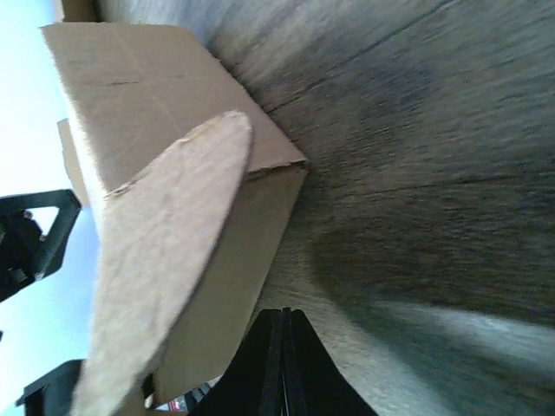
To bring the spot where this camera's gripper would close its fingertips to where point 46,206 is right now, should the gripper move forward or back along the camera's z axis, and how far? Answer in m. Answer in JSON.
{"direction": "forward", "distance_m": 0.132}

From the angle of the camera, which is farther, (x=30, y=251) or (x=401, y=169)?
(x=30, y=251)

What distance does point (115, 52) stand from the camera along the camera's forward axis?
0.11 m

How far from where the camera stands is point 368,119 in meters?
0.08

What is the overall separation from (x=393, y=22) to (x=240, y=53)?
65mm

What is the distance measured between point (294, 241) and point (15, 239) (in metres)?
0.23

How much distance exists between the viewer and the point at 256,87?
0.373 ft

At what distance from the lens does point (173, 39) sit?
0.13m

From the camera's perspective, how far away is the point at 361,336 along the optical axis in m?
0.10

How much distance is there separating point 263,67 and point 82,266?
70.9 cm

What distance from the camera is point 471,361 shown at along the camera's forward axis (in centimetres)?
6.8

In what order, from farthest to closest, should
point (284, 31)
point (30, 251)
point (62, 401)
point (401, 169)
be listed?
point (62, 401) → point (30, 251) → point (284, 31) → point (401, 169)

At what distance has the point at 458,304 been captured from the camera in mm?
67

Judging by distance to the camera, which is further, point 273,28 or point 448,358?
point 273,28

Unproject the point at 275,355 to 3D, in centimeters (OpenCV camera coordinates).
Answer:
(0.0, 2.9, 6.7)

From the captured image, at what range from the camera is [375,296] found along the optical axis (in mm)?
88

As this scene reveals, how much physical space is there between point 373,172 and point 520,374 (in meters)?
0.05

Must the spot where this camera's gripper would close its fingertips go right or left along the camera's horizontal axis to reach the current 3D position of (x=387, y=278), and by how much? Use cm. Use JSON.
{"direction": "right", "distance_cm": 2.6}

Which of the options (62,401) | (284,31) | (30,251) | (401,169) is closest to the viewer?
(401,169)

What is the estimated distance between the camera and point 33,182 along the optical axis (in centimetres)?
64.8

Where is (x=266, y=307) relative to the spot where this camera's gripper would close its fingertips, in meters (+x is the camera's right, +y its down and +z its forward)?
(-0.006, 0.009, 0.053)

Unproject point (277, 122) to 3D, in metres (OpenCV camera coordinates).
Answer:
(0.001, -0.027, 0.107)

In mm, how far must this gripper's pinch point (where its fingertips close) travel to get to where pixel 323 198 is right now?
39

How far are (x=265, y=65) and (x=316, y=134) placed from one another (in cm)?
3.1

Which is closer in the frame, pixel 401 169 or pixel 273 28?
pixel 401 169

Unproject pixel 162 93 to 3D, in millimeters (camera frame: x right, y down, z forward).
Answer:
(-34, -34, 100)

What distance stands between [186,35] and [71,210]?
15.3cm
